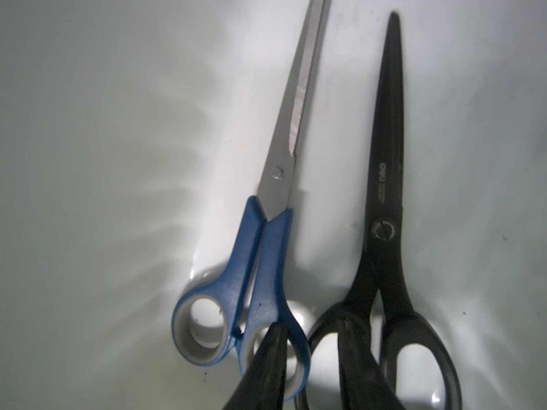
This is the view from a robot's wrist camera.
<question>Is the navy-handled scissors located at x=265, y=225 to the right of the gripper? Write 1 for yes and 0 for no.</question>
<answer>0</answer>
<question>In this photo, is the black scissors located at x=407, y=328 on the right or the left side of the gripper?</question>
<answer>right</answer>
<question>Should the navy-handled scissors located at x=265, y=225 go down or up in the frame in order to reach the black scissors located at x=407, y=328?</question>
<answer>down</answer>
